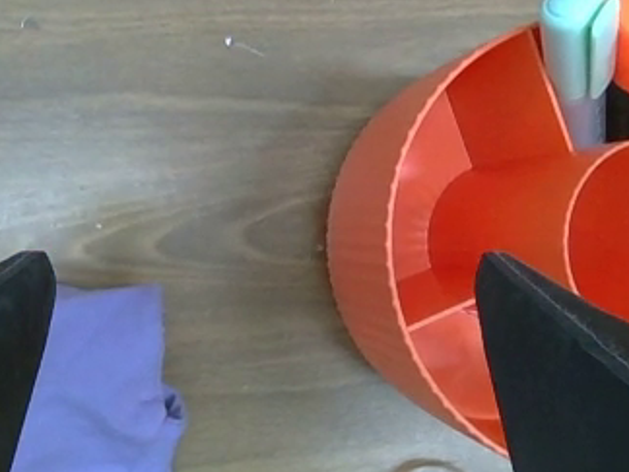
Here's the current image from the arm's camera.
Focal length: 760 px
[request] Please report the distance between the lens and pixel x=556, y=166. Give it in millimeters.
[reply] 240 mm
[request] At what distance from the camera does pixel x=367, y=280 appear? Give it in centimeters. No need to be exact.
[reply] 25 cm
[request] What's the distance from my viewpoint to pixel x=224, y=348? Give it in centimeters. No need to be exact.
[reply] 31 cm
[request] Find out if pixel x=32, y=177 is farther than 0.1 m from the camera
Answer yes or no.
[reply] Yes
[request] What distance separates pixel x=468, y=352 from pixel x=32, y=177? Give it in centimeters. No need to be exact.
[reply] 19 cm
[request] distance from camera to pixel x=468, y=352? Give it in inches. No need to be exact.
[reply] 12 in
